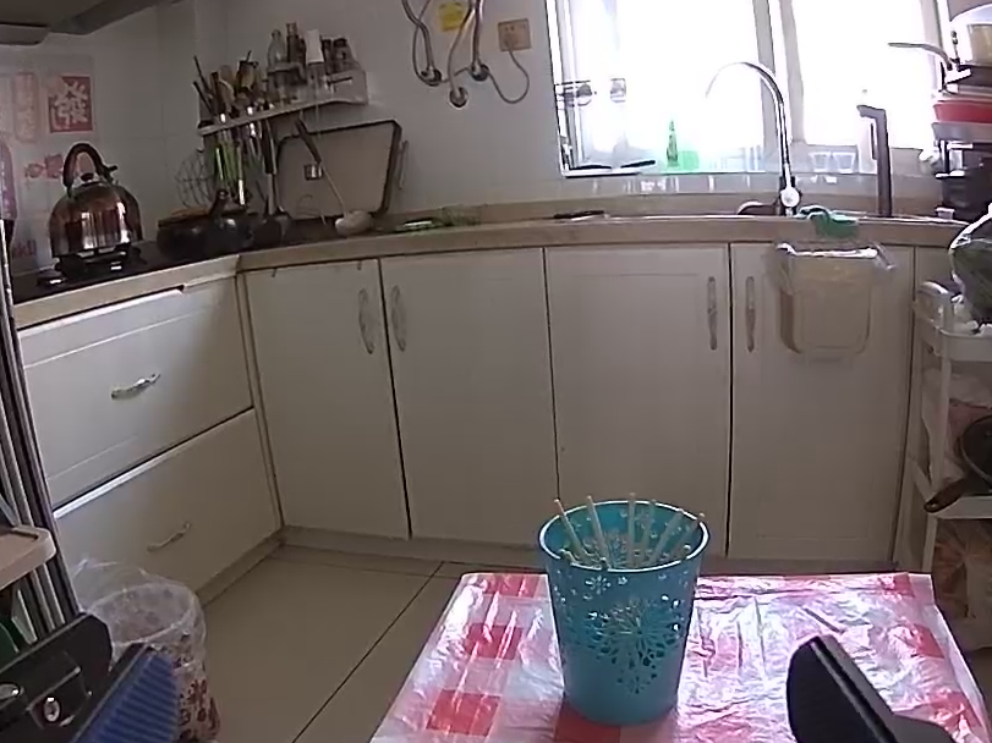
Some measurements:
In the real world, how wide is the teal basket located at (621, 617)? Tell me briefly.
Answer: Close to 4.6 in.
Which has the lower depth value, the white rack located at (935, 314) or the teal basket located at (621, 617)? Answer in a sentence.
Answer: It looks like the teal basket is nearer.
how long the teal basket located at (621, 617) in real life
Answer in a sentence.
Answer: It measures roughly 7.6 in.
